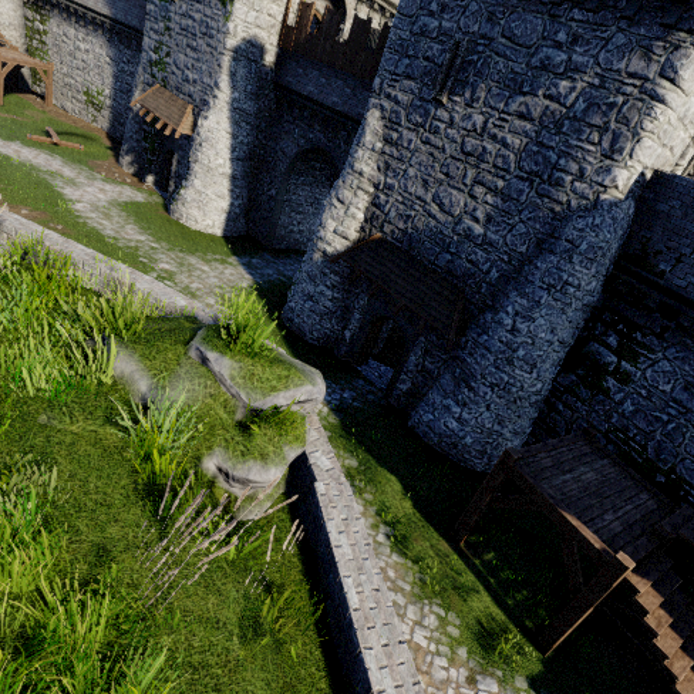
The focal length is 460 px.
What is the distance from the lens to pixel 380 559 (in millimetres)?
10862

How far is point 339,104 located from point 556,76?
11956mm

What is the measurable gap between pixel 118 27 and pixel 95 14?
2484 millimetres

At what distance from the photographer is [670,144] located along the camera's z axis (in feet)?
38.4

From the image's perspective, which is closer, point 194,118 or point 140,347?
point 140,347

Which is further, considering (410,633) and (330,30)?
(330,30)

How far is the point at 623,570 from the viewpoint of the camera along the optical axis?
27.0 ft

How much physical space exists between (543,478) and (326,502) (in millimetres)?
6675

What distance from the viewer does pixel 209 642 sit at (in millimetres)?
4010

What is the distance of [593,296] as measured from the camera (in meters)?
12.7

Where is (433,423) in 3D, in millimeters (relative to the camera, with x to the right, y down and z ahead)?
(2936, 2570, 15091)

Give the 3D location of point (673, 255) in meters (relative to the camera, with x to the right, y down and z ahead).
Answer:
(8.77, -2.45, 11.68)

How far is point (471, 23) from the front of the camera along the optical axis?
13.7 m

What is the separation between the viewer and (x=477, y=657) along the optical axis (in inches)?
366

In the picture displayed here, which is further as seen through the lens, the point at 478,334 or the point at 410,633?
the point at 478,334

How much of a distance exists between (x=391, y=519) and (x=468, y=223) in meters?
9.34

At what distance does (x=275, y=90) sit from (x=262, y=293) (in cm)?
1154

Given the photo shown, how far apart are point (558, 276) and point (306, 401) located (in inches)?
348

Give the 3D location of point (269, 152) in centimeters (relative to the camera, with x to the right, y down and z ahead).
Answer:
(-432, -1104, 2653)

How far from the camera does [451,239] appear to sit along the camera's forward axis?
15030 mm

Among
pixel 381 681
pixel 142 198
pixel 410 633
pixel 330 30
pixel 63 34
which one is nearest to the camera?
pixel 381 681

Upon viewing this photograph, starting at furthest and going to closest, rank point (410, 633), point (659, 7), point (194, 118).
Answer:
point (194, 118) > point (659, 7) > point (410, 633)

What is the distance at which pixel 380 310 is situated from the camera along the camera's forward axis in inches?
694
